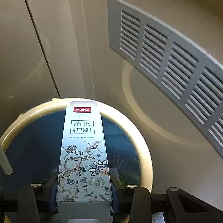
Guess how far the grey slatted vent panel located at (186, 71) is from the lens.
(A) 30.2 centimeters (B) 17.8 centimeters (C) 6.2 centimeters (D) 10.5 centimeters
(B)
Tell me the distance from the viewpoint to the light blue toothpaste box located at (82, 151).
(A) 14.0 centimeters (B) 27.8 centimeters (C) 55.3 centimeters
(A)
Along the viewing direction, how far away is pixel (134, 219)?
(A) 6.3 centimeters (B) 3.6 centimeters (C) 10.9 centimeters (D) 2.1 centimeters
(A)
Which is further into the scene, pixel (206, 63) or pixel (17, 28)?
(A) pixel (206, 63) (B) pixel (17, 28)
(B)
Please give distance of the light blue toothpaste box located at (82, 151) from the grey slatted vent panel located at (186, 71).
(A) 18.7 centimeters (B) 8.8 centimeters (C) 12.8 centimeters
(C)
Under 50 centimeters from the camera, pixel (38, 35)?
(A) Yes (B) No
(A)
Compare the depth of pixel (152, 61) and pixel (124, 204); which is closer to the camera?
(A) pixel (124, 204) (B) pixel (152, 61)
(A)
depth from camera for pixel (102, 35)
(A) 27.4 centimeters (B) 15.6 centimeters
(A)
